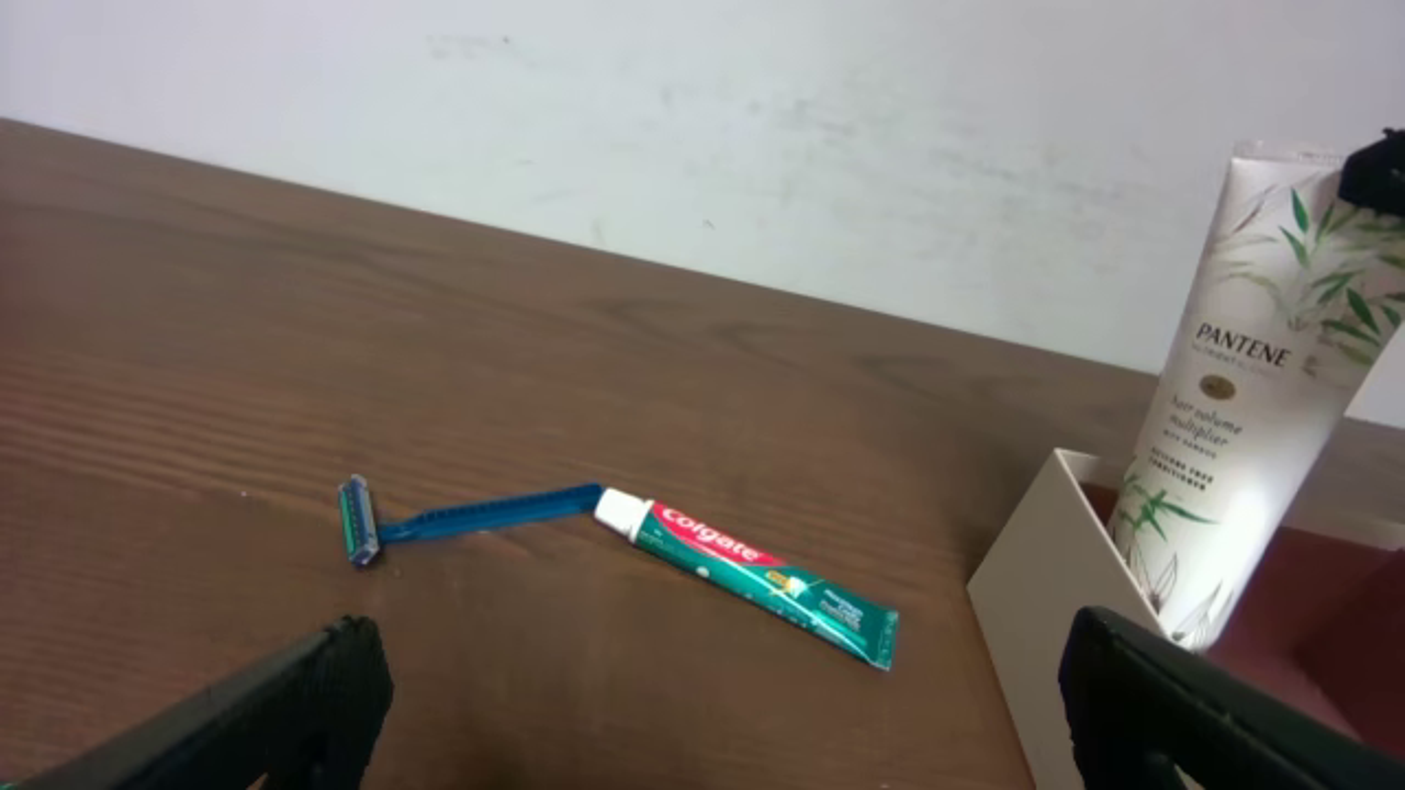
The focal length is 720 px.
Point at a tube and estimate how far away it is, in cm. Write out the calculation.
Position in the image: (749, 571)
Edges: (602, 497), (892, 642)
Apparent span = √((892 − 602)² + (642 − 497)²) = 324 px
Actual span ≈ 14.5 cm
Depth = focal length × actual span / apparent span = 720 × 14.5 / 324 = 32.2 cm
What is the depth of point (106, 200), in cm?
48.9
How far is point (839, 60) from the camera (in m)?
0.526
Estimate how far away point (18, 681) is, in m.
0.225
